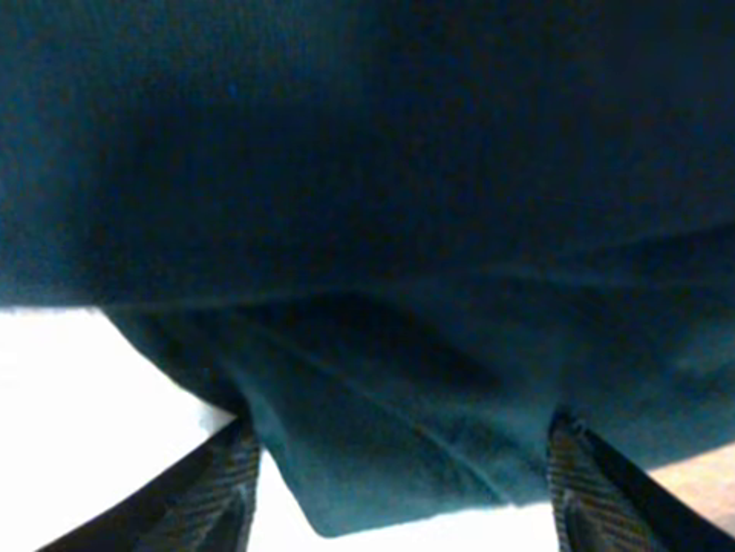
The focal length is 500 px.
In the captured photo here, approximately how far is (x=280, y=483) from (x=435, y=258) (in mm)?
57

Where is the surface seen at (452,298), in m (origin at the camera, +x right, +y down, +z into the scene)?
(0.015, 0.004, 0.088)

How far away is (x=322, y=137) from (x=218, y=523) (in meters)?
0.060

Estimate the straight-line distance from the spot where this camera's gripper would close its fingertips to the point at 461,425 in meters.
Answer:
0.013

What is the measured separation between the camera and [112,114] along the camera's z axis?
0.074m

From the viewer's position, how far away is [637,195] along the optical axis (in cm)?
8.1

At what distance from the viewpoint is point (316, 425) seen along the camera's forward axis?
95 millimetres

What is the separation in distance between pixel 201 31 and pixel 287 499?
8.8 cm

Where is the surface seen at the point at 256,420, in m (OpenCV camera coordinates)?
(-0.021, 0.027, 0.095)

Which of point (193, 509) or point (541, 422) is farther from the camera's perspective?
point (541, 422)

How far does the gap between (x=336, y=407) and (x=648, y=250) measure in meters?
0.064

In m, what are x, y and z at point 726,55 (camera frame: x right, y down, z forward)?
(0.056, -0.034, 0.072)

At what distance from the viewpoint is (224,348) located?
90mm

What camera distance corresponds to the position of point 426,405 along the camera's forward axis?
0.308 ft

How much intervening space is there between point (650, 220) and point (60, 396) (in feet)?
0.360

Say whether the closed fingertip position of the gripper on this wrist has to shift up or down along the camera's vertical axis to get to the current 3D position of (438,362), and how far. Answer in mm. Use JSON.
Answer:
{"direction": "up", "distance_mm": 18}

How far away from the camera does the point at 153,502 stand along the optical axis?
69 millimetres

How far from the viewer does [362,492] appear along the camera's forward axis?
10.2cm

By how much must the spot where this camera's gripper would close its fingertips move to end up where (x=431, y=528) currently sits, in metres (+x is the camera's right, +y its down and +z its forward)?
(0.007, 0.022, 0.015)

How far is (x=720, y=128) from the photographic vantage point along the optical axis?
0.254 ft

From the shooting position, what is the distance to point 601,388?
0.094 metres

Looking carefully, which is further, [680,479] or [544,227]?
[680,479]

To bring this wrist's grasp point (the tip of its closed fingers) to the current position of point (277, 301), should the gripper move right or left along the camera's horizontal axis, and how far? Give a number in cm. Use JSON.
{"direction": "left", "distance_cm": 2.2}

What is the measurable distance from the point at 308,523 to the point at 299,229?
0.066 m

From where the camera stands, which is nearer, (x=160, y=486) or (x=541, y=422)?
(x=160, y=486)
